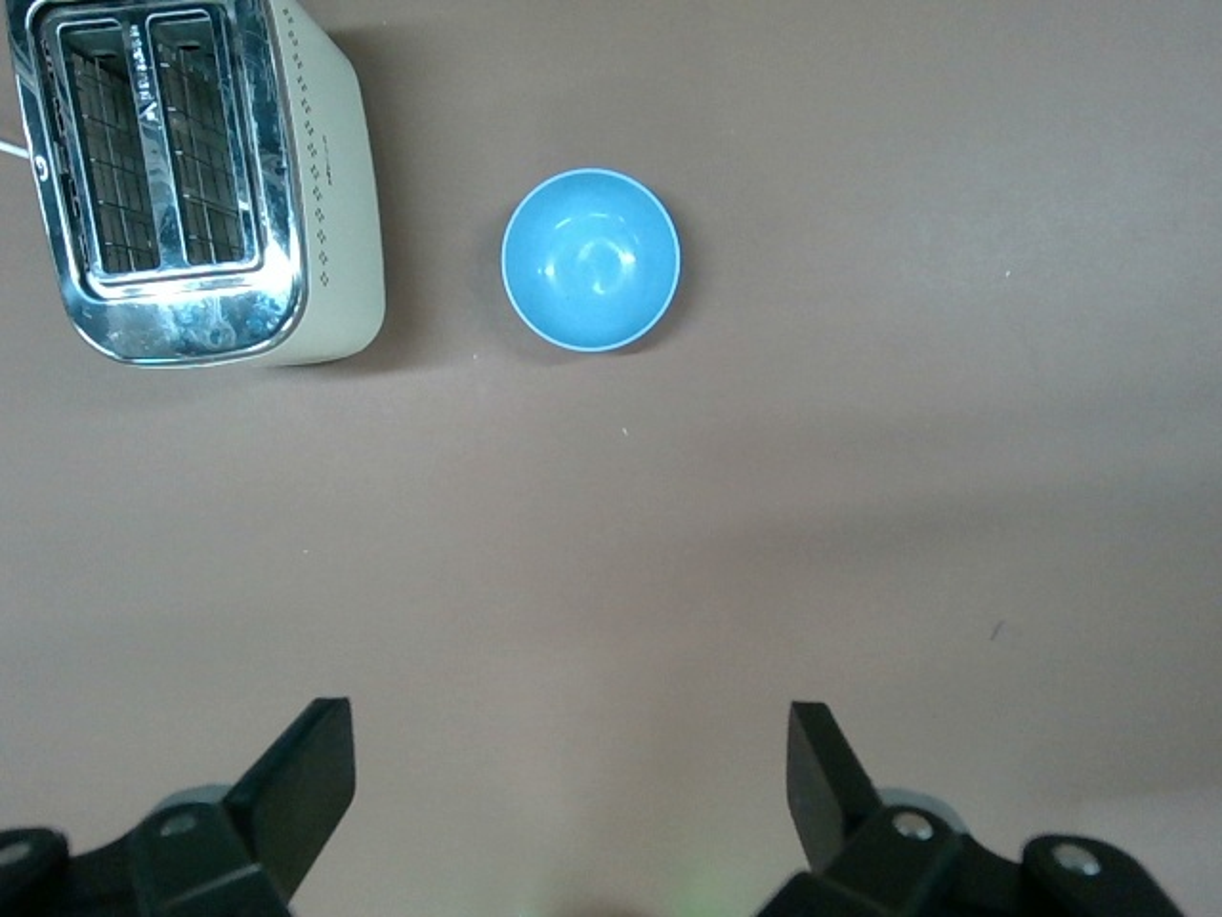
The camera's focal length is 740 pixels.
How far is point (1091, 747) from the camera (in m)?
0.658
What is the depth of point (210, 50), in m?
0.437
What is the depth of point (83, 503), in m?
0.631
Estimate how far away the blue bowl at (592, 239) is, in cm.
54.8
